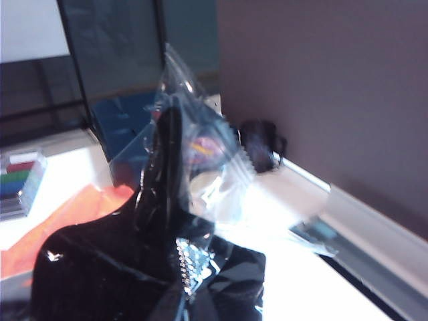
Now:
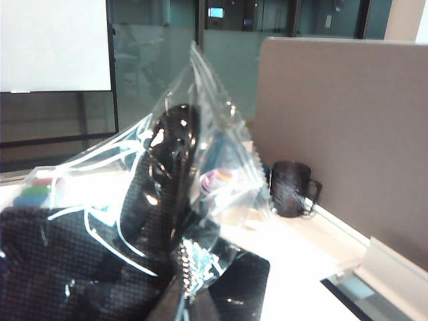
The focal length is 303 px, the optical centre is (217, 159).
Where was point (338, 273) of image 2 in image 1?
[304, 220]
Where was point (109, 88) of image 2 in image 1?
[67, 52]
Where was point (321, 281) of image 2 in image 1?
[290, 229]
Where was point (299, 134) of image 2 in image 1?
[263, 92]
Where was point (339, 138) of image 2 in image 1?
[298, 95]
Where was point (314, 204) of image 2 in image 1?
[281, 157]
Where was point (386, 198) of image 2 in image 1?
[343, 149]
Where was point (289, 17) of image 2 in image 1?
out of view
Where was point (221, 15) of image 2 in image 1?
out of view
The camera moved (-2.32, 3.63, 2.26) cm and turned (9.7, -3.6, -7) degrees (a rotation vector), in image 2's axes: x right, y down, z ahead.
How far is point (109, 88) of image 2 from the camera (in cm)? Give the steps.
Same point in image 1: (67, 52)
Lens distortion: small
Corrected for the turn = (67, 52) rotated by (-9.7, 3.6, 7) degrees = (106, 94)
Disparity in y = 94 − 88 = 6 px, too small to triangulate
Depth by eye ≈ 231.6 cm
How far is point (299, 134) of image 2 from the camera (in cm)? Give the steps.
Same point in image 1: (263, 92)
Lens distortion: small
Corrected for the turn = (263, 92) rotated by (-9.7, 3.6, 7) degrees = (286, 151)
Disparity in y = 151 − 134 = 17 px
Pixels from centre = 151 − 159 = -8 px
Depth = (focal length × move down − pixels from centre × move ahead) / disparity = (303 × 3.63 − (-8) × 2.26) / 17 = (1099.89 − (-18.08)) / 17 = 1117.97 / 17 = 65.8 cm
